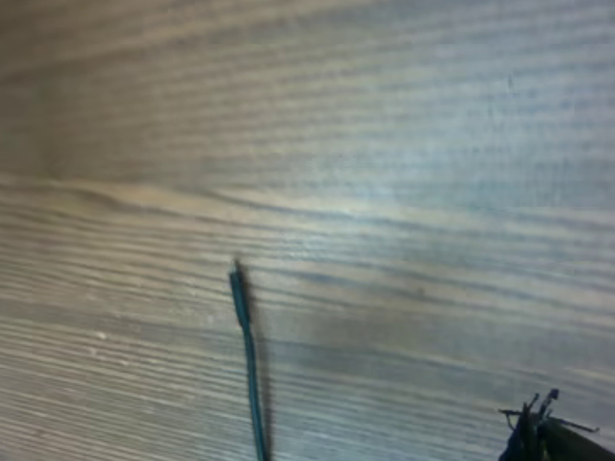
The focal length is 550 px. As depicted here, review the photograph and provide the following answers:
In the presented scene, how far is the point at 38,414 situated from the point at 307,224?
0.628 feet

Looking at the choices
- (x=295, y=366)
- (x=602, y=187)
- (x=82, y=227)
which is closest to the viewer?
(x=602, y=187)

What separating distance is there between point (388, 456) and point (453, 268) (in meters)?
0.094

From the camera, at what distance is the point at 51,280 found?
0.299m

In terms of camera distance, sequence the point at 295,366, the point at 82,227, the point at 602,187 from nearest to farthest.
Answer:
the point at 602,187 < the point at 295,366 < the point at 82,227

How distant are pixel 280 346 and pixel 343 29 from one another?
0.158 m

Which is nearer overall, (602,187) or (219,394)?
(602,187)

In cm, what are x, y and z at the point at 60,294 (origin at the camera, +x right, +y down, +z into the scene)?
(-14.0, 3.6, 29.8)

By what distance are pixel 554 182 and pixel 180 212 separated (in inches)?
7.00

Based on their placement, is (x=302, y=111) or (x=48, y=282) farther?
(x=48, y=282)

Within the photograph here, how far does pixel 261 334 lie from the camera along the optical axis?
0.907ft

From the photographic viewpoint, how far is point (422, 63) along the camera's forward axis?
0.869 feet

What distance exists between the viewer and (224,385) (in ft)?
0.917

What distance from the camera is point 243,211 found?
27.9cm

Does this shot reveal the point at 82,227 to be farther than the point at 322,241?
Yes

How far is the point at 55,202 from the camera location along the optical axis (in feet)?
0.982

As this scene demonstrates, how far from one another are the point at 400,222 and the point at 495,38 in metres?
0.093

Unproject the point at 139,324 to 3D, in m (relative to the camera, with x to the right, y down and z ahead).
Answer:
(-0.091, 0.051, 0.289)

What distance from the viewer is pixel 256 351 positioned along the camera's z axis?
0.277m

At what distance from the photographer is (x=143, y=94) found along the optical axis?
0.290m

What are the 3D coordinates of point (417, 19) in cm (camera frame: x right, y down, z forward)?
(5.1, -9.9, 26.5)

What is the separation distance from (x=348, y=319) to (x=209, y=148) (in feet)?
0.366

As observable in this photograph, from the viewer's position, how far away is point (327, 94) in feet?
0.894
